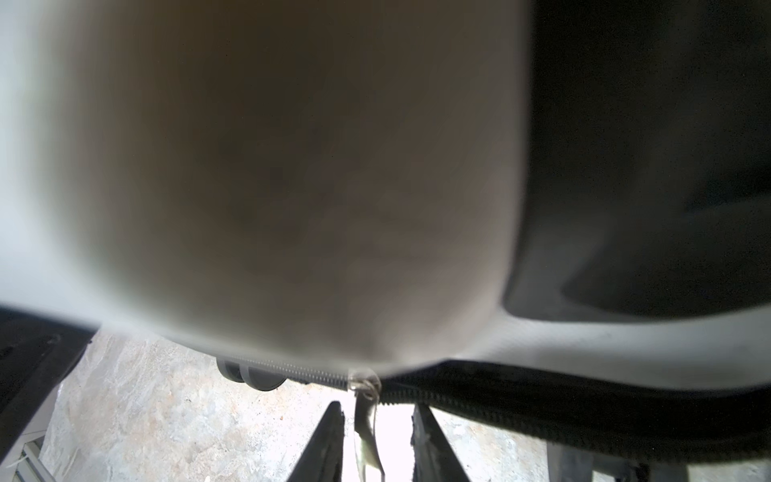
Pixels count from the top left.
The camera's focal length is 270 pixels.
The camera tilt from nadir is 29 degrees.
